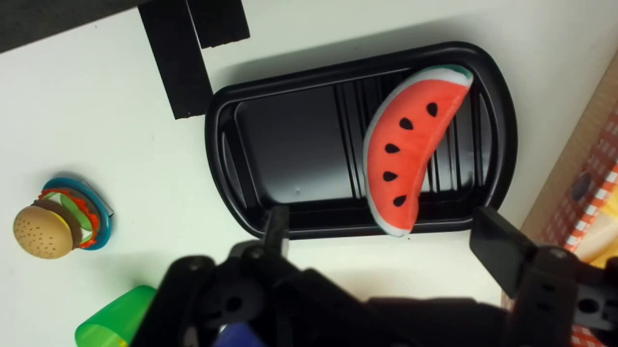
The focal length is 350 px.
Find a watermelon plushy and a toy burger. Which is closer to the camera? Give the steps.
Watermelon plushy: pixel (400, 145), depth ~ 25.9 cm
Toy burger: pixel (53, 222), depth ~ 38.2 cm
Depths: 25.9 < 38.2
Closer to the camera: watermelon plushy
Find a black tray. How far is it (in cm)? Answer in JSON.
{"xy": [289, 150], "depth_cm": 33.8}
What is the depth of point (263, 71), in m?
0.32
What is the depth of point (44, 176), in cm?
42.9
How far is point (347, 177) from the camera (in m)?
0.33
